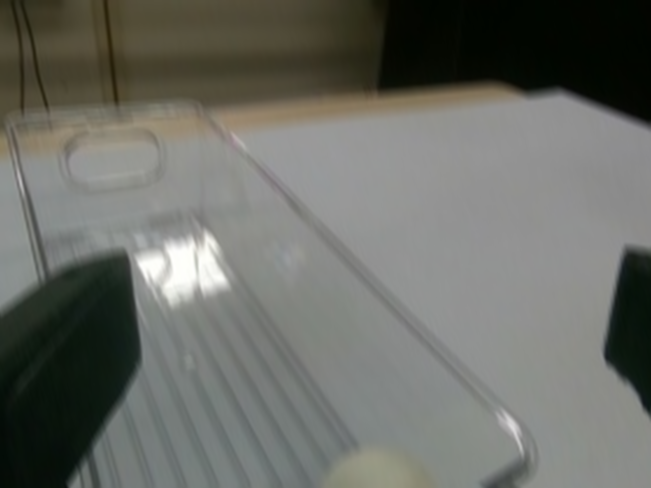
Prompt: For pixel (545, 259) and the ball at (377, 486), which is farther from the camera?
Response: pixel (545, 259)

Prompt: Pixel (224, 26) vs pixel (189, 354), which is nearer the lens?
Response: pixel (189, 354)

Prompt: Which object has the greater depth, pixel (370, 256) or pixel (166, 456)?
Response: pixel (370, 256)

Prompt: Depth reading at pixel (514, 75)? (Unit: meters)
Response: 1.282 m

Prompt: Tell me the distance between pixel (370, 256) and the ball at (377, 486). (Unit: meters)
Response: 0.176 m

